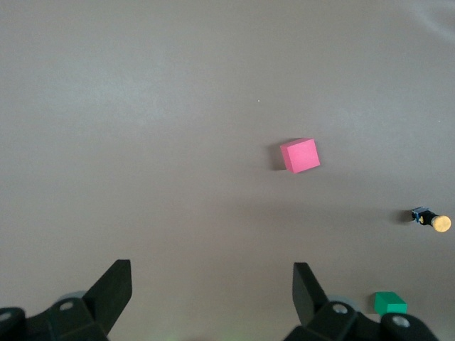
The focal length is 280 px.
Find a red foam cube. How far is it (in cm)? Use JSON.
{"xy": [301, 156], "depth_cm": 58.0}
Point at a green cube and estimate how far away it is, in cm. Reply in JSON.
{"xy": [387, 302], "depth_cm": 66.9}
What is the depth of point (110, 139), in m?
0.612
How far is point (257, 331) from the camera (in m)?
0.711
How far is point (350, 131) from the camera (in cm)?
63.8
